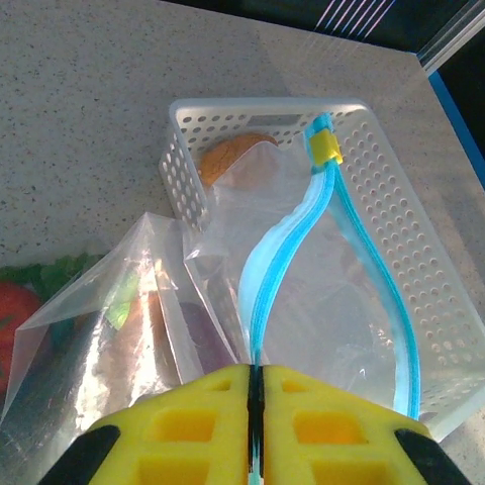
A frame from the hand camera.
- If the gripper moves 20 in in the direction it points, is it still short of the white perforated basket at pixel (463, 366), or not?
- No.
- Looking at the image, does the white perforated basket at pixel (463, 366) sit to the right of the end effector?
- Yes.
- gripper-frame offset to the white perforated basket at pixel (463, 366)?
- 8.7 in right; 9.2 in down; 9.7 in forward.
